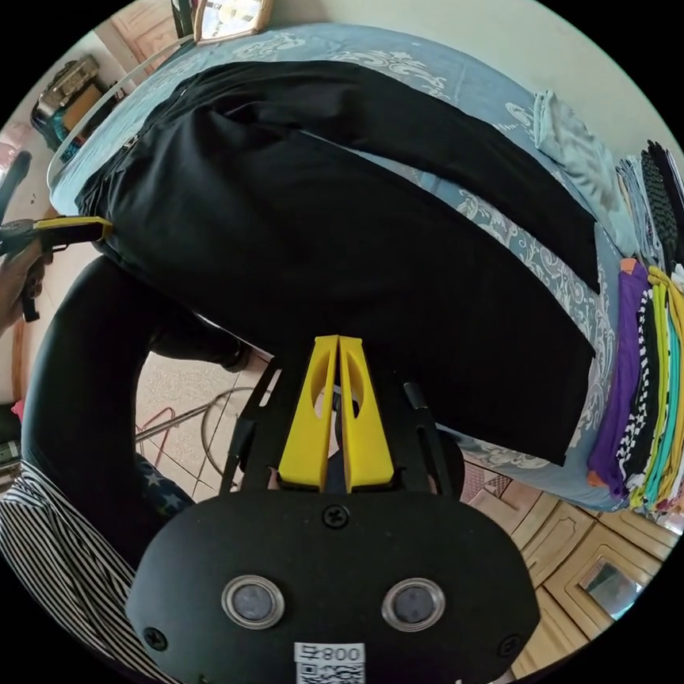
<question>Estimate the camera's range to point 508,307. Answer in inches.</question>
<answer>8.5 in</answer>
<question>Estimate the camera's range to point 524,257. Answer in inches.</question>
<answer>8.8 in</answer>
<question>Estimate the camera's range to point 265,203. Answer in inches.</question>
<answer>8.1 in</answer>
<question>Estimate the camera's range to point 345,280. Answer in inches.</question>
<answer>8.4 in</answer>
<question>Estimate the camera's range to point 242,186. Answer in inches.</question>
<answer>8.0 in</answer>
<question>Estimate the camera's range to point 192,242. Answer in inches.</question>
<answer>8.1 in</answer>
